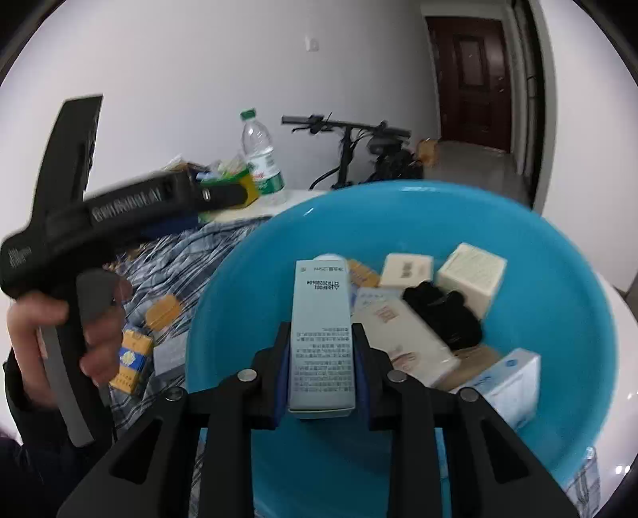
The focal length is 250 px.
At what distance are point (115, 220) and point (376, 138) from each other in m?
1.323

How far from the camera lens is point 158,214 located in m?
0.098

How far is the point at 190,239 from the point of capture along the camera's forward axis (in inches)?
15.61

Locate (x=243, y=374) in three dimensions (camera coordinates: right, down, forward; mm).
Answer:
(-26, 38, 77)

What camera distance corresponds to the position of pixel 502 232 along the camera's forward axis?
0.675 ft

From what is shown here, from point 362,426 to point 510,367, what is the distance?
0.121 metres

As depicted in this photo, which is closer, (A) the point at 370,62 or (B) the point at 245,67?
(B) the point at 245,67

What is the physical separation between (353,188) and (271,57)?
101.4 centimetres

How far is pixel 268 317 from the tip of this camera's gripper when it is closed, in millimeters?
118

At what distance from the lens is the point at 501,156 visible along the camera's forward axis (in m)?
2.510

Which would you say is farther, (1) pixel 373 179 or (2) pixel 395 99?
(2) pixel 395 99

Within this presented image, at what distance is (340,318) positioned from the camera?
0.114 m

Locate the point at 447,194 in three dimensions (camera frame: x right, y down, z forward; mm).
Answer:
(152, -85, 251)

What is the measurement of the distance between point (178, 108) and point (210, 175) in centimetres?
38.3

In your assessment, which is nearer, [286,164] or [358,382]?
[358,382]

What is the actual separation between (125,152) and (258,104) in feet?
1.929

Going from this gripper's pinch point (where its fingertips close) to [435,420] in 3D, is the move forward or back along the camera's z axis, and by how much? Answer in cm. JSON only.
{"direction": "back", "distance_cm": 6.8}

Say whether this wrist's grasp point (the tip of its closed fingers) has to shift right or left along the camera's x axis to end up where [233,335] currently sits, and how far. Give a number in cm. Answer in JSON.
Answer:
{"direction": "left", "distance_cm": 6.8}

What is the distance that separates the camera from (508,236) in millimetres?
199

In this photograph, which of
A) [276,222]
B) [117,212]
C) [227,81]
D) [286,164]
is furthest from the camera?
[286,164]

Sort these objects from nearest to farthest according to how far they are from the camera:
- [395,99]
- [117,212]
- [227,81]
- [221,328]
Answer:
[117,212]
[221,328]
[227,81]
[395,99]

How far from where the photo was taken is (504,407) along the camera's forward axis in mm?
95

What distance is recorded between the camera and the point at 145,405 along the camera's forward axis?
20.0 centimetres

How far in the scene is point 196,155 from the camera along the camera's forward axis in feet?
2.447

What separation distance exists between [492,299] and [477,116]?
12.909 ft

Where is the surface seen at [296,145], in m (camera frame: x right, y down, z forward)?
(-0.109, -0.602, 1.112)

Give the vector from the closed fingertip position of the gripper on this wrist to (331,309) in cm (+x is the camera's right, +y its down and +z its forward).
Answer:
(0.6, -1.5, -1.2)
